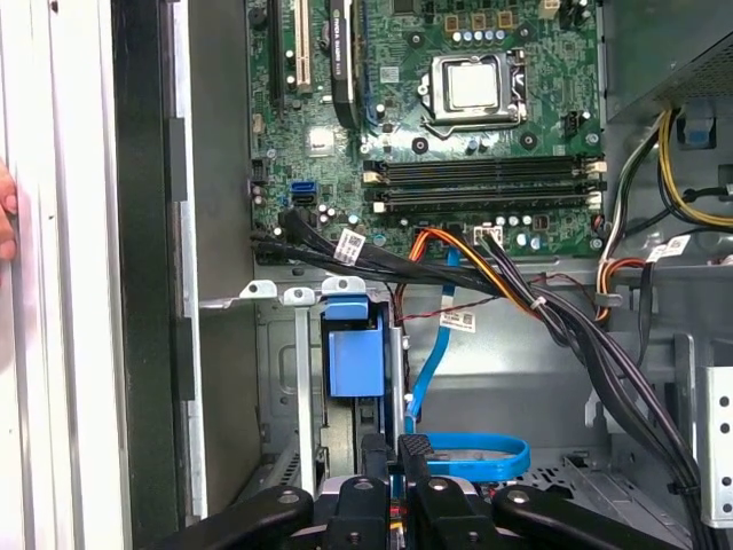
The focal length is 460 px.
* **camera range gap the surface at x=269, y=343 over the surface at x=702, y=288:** 0.122 m
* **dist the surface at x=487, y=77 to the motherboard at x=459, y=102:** 0.026 m
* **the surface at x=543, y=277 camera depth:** 0.320 m
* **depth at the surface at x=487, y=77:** 0.312 m
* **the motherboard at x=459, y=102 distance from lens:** 0.313 m
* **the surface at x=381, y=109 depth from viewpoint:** 0.312 m
